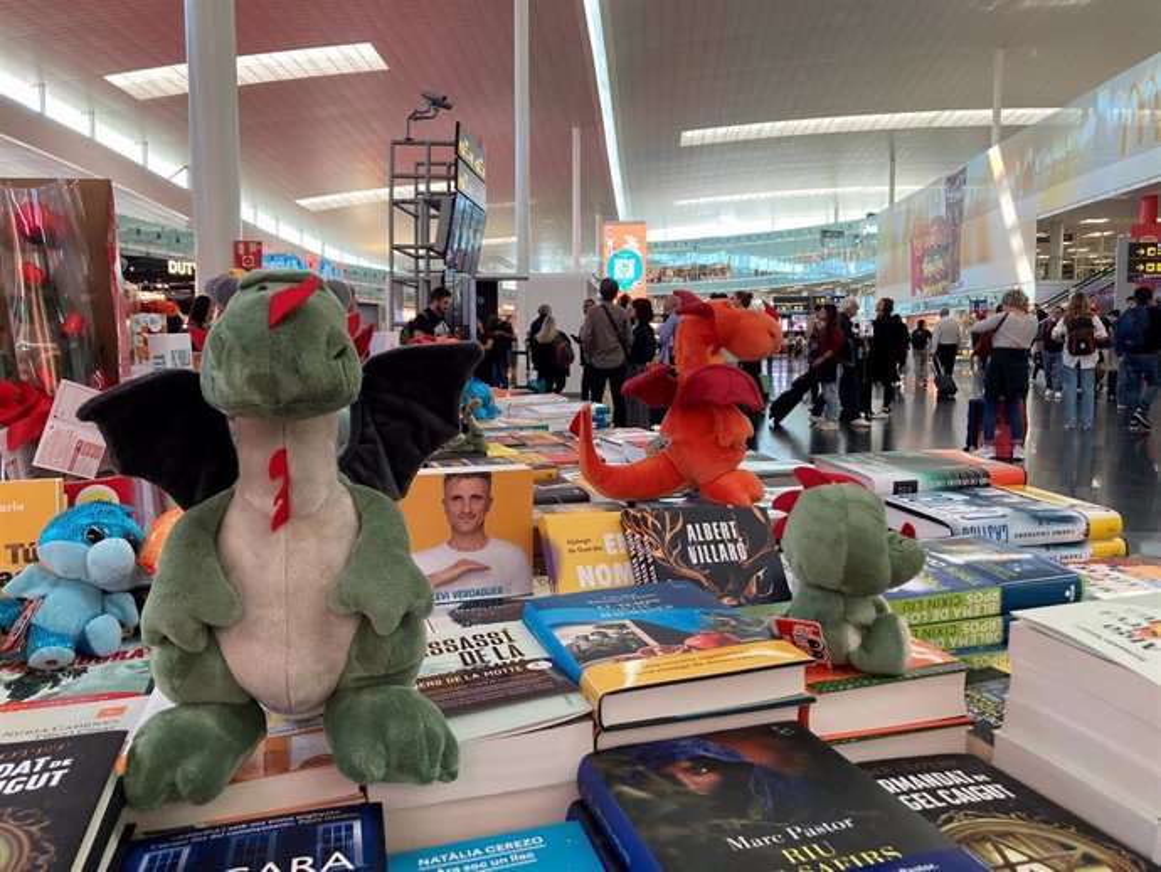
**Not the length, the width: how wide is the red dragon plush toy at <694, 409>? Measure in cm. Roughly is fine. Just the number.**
25

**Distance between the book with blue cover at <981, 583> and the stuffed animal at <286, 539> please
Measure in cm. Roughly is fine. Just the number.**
58

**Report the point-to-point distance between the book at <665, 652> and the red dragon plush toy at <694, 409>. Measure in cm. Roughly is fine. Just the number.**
61

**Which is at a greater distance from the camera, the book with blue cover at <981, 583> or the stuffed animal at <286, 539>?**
book with blue cover

